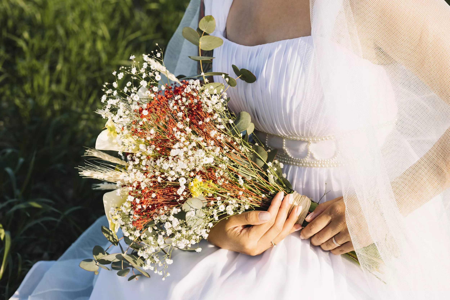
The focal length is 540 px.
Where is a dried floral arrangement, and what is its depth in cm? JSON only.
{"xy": [177, 161], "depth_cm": 85.1}
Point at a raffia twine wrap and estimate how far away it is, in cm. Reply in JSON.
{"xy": [303, 203], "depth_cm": 93.8}
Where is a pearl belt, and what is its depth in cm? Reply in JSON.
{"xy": [312, 147], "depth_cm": 98.3}
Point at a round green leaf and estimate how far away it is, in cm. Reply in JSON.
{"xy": [201, 58], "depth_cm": 93.9}
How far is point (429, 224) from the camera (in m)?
0.883
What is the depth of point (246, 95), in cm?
98.1
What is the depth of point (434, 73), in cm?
84.1
